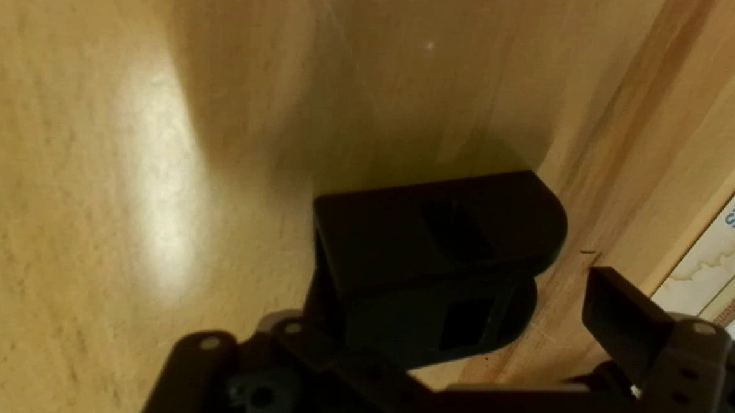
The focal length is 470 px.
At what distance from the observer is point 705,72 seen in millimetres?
163

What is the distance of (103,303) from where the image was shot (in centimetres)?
15.6

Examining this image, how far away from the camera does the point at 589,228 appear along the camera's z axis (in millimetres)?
200

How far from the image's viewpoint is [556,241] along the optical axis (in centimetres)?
14.1

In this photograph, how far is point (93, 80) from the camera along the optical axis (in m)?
0.113

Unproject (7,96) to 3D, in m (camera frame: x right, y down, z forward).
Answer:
(-0.084, -0.026, 0.110)

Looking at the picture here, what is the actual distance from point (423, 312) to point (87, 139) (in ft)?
0.332

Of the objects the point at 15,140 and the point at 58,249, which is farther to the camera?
the point at 58,249

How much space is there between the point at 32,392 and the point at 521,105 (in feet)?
0.666

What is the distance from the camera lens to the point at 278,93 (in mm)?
127

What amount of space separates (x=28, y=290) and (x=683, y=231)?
0.889ft

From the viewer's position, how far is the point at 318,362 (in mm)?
99

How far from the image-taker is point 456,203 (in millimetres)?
152

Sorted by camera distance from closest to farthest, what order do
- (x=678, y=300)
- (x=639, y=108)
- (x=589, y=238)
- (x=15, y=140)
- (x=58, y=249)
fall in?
(x=15, y=140) → (x=58, y=249) → (x=639, y=108) → (x=589, y=238) → (x=678, y=300)

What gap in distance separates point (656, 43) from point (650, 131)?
0.119ft

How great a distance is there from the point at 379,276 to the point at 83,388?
13.4 cm

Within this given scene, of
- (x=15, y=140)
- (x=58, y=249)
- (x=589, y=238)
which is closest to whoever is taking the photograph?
(x=15, y=140)

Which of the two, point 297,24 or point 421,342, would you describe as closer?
point 297,24

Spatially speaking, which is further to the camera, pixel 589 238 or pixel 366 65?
pixel 589 238

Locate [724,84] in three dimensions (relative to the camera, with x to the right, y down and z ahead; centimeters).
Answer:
(13.0, -4.4, 16.9)

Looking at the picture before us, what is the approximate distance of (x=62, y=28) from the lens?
10.5 centimetres

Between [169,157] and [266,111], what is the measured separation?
0.098ft

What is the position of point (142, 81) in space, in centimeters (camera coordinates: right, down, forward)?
(-5.5, -3.1, 11.6)
